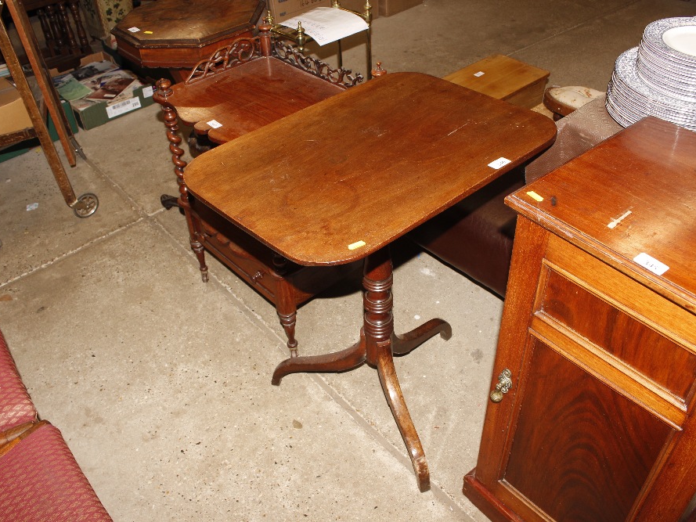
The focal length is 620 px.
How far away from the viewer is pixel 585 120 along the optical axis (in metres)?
2.06

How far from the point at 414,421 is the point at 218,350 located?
2.78 ft

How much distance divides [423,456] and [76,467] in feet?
3.38

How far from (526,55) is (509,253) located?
297 centimetres

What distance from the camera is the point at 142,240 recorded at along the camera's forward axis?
10.1ft

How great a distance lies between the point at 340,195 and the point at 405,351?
38.2 inches

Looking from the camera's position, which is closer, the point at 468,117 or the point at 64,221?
the point at 468,117

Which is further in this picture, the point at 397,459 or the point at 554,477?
the point at 397,459

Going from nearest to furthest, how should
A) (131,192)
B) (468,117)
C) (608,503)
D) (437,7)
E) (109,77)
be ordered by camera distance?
(608,503)
(468,117)
(131,192)
(109,77)
(437,7)

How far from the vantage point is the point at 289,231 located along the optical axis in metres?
1.46

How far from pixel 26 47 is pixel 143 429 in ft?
6.39

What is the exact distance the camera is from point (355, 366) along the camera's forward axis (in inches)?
87.0

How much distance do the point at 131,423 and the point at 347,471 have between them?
81 centimetres

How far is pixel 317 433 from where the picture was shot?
7.17ft

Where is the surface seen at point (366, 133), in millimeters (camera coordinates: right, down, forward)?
(55, -372, 1799)

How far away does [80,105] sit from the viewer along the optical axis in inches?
152

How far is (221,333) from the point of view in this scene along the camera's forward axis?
2573 millimetres

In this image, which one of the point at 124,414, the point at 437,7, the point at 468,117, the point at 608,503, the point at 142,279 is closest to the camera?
the point at 608,503

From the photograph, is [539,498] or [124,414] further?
[124,414]

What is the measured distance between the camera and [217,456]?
2.12 m

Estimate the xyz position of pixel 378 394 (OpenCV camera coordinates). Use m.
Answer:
(0.11, 0.50, 2.31)

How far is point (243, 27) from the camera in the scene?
3.06 meters

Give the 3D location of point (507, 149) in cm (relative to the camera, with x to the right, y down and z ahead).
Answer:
(44, -30, 168)
